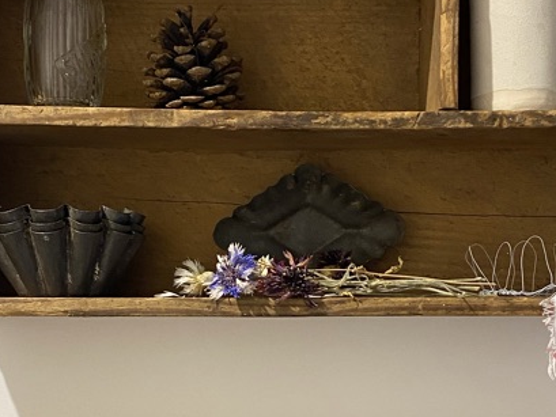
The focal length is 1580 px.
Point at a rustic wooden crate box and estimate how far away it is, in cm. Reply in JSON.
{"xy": [305, 11], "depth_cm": 81.3}
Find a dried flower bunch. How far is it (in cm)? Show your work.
Location: (302, 279)
Edge pixels: (174, 273), (487, 284)
Size in the image = sqrt((487 - 174)**2 + (284 - 273)**2) = 313 px
Actual size ~ 14.8 cm
Depth = focal length * actual size / size in the image = 1580 * 14.8 / 313 = 74.7 cm
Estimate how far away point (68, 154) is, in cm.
81.4
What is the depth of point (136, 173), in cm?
81.5
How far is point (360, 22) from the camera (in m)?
0.81
